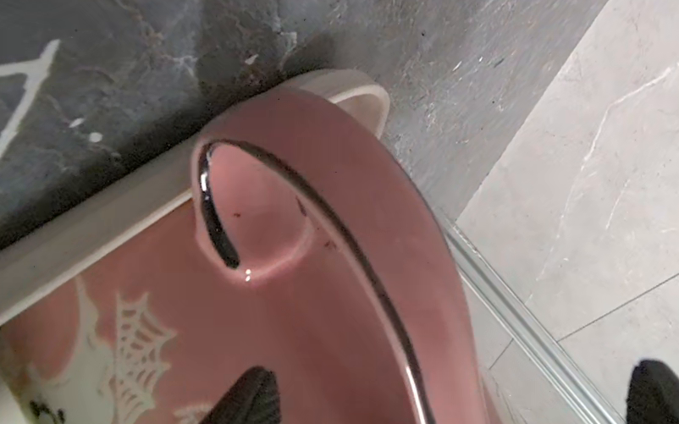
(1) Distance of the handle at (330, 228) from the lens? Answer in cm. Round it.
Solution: 10
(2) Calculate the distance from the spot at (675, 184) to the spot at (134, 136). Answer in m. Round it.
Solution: 0.53
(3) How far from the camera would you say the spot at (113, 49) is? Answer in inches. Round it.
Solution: 4
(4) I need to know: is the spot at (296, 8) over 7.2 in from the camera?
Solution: nope
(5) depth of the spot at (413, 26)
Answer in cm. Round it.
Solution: 18
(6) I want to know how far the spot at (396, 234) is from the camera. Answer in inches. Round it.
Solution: 4
